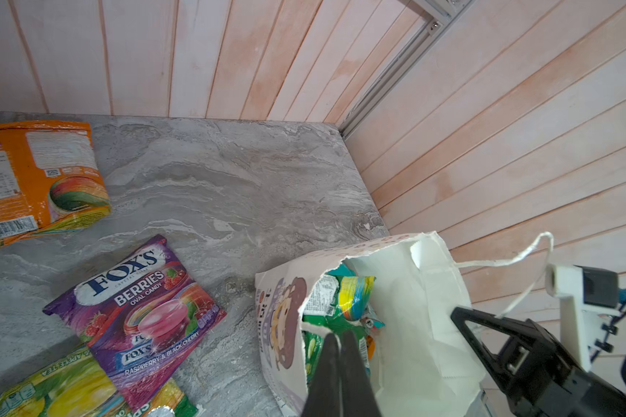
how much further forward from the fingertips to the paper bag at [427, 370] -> about 4.7 in
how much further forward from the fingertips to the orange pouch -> about 8.0 in
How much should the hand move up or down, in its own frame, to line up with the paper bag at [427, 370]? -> 8.6 in down
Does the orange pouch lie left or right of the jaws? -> left
